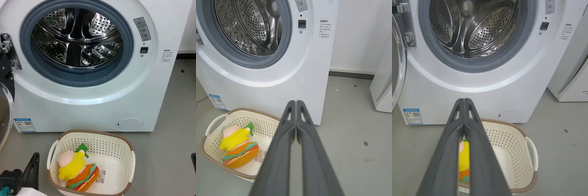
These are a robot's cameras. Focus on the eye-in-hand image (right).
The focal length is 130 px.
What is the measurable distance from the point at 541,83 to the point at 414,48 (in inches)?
19.24

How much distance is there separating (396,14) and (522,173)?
0.601m

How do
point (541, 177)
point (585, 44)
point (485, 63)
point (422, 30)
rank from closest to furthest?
point (422, 30) → point (485, 63) → point (541, 177) → point (585, 44)

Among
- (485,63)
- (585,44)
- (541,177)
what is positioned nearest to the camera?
(485,63)

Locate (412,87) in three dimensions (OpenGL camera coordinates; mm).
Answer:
(-290, 38, -458)

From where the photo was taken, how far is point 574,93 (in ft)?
2.969

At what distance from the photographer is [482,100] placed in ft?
1.856

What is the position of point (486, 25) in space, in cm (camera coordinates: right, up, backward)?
(-2.1, 40.3, -72.5)

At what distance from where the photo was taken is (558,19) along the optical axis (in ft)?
1.370

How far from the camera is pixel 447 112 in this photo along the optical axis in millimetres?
576

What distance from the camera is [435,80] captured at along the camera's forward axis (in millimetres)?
469

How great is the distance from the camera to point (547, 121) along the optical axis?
0.811 metres

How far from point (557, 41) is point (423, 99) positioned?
0.524m

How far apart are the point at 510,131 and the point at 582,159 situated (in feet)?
1.268

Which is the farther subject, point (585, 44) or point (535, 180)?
point (585, 44)

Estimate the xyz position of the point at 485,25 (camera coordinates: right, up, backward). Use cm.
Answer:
(-2.4, 40.3, -72.5)

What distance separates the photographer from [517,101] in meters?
0.608

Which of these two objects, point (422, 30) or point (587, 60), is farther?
point (587, 60)

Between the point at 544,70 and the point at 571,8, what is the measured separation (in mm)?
201

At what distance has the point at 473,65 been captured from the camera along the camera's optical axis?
480mm

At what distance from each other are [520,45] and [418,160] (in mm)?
593

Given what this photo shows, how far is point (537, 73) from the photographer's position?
525 mm
